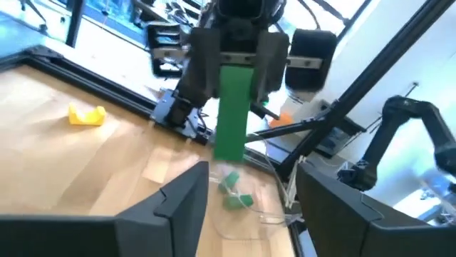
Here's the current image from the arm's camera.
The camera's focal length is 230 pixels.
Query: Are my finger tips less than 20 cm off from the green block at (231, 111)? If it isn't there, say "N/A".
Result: Yes.
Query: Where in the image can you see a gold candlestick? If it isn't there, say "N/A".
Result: N/A
